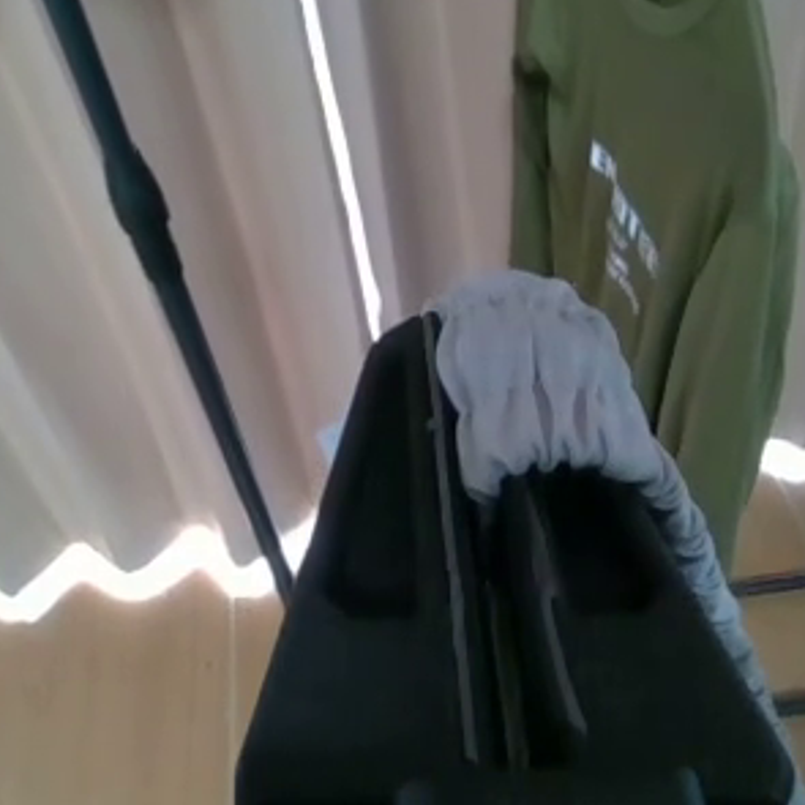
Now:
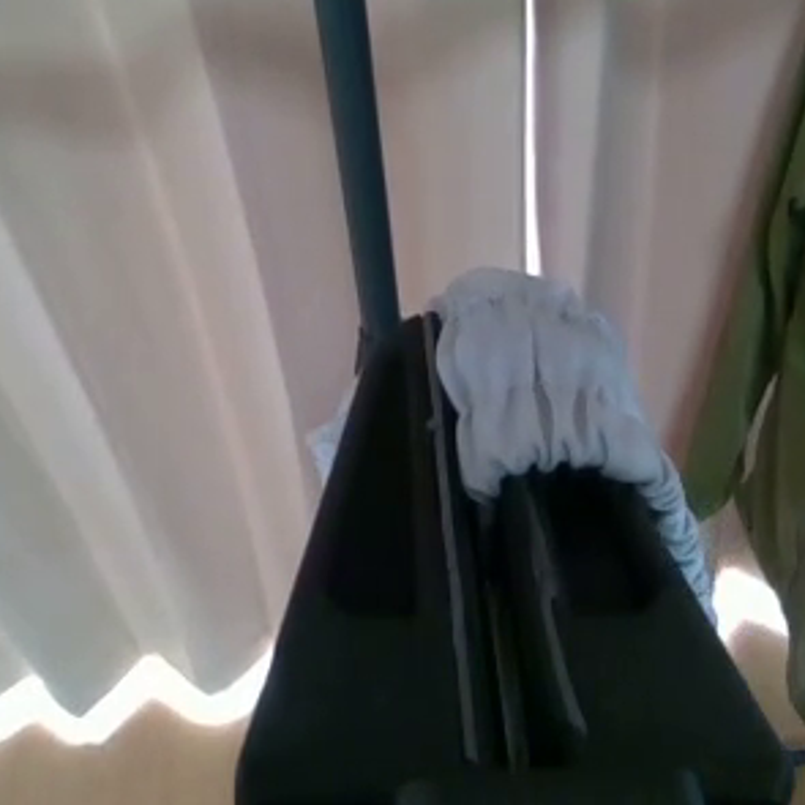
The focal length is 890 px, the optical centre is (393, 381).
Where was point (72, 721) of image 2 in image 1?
[7, 602]
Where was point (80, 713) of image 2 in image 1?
[13, 594]
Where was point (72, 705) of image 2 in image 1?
[6, 587]
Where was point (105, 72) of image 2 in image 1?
out of view
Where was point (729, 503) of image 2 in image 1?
hidden
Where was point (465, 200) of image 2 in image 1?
[256, 82]
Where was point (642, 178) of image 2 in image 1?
[408, 59]
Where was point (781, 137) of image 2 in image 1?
[524, 19]
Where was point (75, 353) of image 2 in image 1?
out of view
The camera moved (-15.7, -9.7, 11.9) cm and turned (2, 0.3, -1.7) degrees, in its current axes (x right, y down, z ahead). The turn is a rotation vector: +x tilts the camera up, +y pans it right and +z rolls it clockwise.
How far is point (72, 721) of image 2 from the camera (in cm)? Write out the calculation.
Same point in image 1: (7, 602)
Lens distortion: small
With the camera's turn undone = (7, 602) rotated by (-2, -0.3, 1.7) degrees = (-9, 624)
Disparity in y = 624 − 721 = -97 px
Pixels from centre = 624 − 381 = 243 px
Depth = (focal length × move down − pixels from centre × move ahead) ÷ disparity = (890 × (-9.7) − 243 × 11.9) ÷ (-97) = (-8633 − 2891.7) ÷ (-97) = -11524.7 ÷ (-97) = 118.8 cm
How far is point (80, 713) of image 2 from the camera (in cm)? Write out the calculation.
Same point in image 1: (13, 594)
Lens distortion: small
With the camera's turn undone = (13, 594) rotated by (-2, -0.3, 1.7) degrees = (-3, 616)
Disparity in y = 616 − 713 = -97 px
Pixels from centre = 616 − 381 = 235 px
Depth = (focal length × move down − pixels from centre × move ahead) ÷ disparity = (890 × (-9.7) − 235 × 11.9) ÷ (-97) = (-8633 − 2796.5) ÷ (-97) = -11429.5 ÷ (-97) = 117.8 cm
